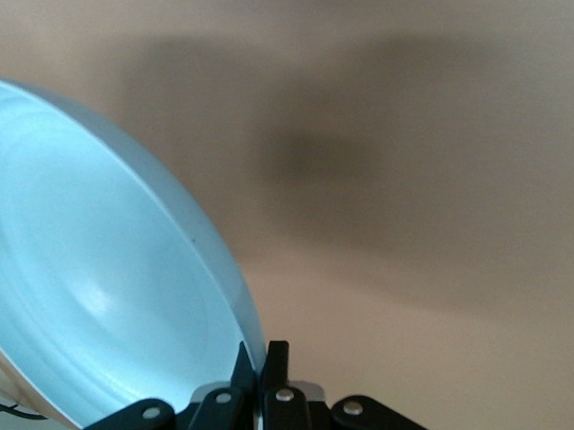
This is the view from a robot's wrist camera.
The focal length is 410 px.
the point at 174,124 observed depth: 33.1 cm
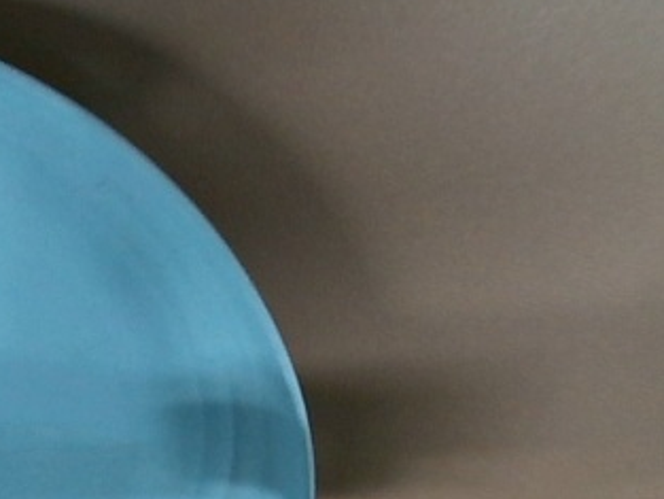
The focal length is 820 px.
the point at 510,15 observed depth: 15.7 cm
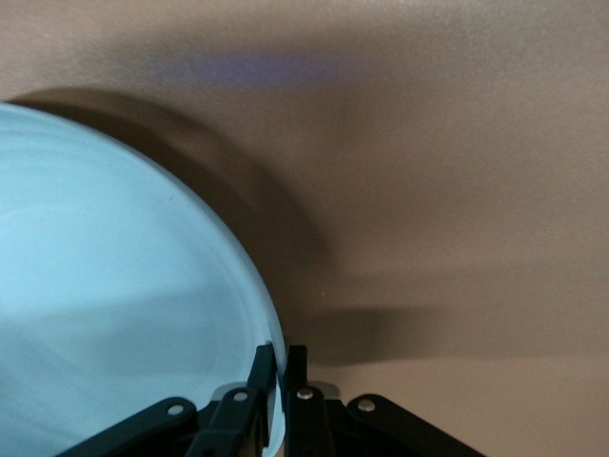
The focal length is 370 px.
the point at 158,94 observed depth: 12.0 cm
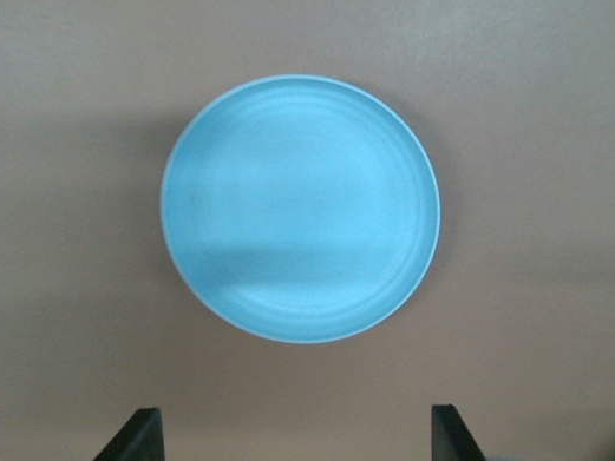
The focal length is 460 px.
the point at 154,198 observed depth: 35.2 cm
